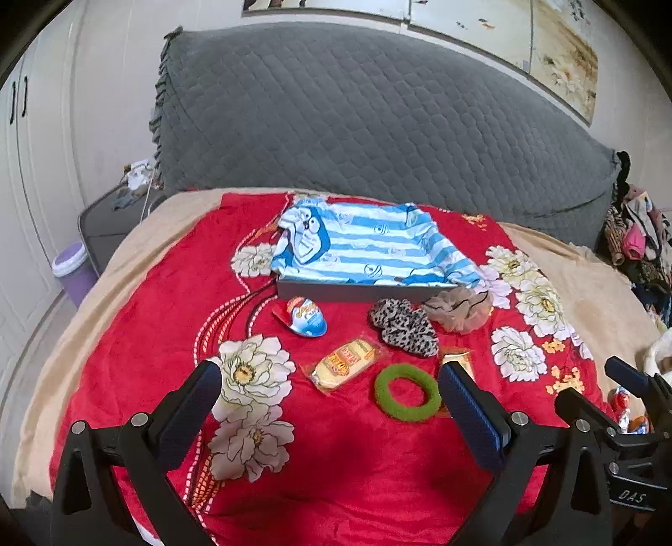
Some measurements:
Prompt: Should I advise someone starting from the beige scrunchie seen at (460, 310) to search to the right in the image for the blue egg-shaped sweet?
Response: no

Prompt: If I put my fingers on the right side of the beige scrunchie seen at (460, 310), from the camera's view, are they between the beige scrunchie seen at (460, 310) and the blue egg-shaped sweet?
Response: no

